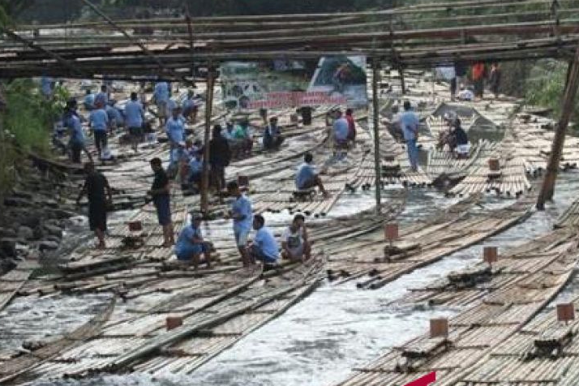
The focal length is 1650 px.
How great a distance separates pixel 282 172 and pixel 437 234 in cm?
953

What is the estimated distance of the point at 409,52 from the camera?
2737 cm

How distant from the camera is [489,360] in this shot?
15.7 m

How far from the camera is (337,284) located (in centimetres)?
2178

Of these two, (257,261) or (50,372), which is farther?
(257,261)

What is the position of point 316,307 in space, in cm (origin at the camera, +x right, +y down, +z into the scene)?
(34, 142, 2039)

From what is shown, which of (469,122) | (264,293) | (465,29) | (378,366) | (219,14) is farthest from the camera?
(219,14)

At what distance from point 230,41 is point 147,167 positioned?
30.4 feet

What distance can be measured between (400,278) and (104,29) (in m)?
7.85

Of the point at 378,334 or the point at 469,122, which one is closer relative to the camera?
the point at 378,334

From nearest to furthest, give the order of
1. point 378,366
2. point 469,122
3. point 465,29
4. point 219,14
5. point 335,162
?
point 378,366 → point 465,29 → point 335,162 → point 469,122 → point 219,14

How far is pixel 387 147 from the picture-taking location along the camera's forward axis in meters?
37.9

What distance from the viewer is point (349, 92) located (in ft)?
88.2

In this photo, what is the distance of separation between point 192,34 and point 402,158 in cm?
981

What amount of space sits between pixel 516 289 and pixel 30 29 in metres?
10.9

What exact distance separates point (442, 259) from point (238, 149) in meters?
14.2

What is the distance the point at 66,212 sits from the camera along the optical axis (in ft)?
98.7

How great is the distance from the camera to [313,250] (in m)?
24.2

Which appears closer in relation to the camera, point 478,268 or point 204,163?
point 478,268

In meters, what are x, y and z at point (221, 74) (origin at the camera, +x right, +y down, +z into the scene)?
(-1.12, -1.96, 27.14)

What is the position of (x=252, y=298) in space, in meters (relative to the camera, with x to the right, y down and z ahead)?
(-0.45, 1.30, 20.36)

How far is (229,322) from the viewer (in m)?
19.0

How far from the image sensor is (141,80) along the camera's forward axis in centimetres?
2844
